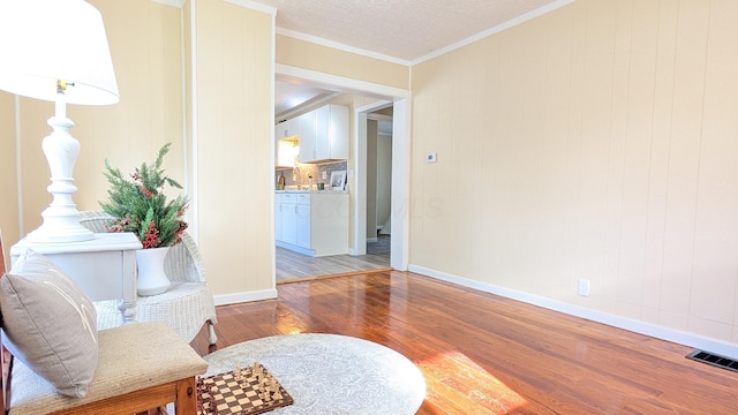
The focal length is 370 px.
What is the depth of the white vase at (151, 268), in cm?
189.2
